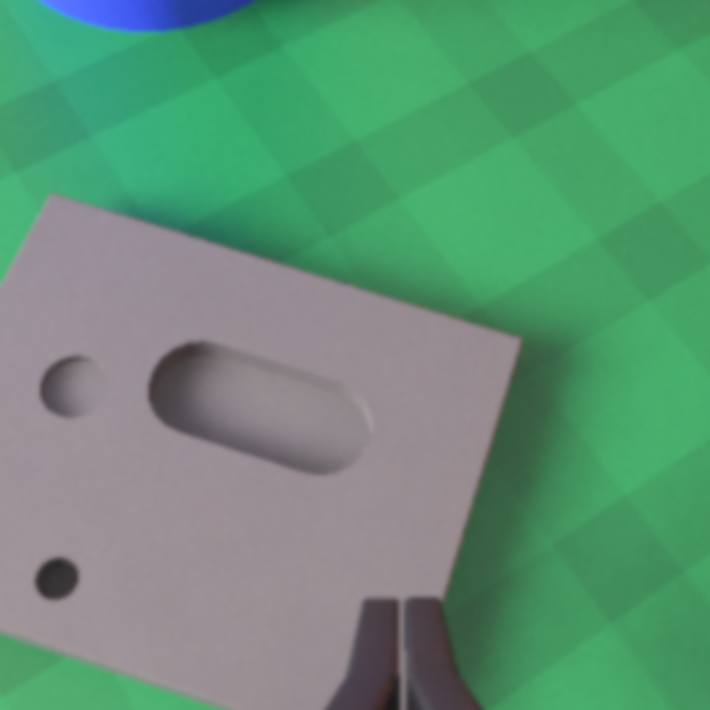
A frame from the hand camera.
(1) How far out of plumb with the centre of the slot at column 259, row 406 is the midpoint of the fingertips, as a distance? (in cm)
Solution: Around 6 cm.
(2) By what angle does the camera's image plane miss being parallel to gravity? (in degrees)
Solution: Around 65°.
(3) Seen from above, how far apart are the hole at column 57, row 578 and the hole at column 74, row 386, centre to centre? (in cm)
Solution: Around 4 cm.
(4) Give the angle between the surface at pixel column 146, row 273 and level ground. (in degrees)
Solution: Around 0°.
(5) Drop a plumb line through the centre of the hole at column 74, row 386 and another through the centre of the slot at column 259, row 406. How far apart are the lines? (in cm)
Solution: Around 4 cm.
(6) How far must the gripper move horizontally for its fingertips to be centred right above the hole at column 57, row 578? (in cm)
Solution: Around 7 cm.
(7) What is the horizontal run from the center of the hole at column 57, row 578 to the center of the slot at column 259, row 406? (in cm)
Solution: Around 5 cm.
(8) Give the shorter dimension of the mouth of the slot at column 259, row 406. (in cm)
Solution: Around 2 cm.
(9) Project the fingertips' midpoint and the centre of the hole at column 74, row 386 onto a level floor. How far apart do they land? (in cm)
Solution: Around 9 cm.
